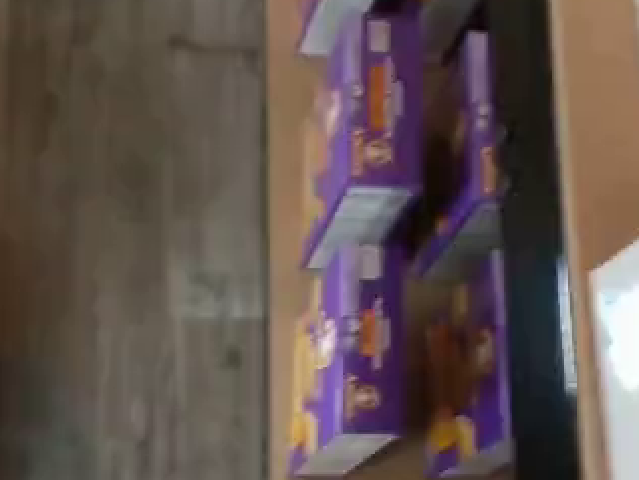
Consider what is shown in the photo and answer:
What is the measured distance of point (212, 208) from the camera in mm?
1135

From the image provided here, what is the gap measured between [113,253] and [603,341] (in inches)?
31.04

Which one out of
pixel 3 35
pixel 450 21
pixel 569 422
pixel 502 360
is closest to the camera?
pixel 569 422

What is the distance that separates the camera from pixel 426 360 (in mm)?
1032

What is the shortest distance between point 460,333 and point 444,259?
0.090m

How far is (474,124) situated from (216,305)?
1.050 ft

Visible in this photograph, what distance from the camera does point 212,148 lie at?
1156 mm

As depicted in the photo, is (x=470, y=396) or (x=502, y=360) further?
(x=470, y=396)

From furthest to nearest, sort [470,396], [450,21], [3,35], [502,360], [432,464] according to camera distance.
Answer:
[3,35] → [450,21] → [432,464] → [470,396] → [502,360]

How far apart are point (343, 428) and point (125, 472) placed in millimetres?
296

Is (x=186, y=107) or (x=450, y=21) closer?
(x=450, y=21)

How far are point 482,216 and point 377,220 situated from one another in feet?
0.265

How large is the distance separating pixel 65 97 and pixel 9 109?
0.050 m

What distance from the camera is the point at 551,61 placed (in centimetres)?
42.3

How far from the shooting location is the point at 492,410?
0.858 m

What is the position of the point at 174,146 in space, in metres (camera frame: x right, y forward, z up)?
(-0.132, 1.150, 0.085)

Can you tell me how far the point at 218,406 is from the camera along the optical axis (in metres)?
1.071

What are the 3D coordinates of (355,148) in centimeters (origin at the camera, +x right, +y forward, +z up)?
(2.6, 87.9, 6.6)

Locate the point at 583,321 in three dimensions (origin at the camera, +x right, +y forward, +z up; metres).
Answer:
(0.083, 0.374, -0.025)

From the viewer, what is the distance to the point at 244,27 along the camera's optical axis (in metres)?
1.206

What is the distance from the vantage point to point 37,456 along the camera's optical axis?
1031mm

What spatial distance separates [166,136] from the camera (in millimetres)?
1153
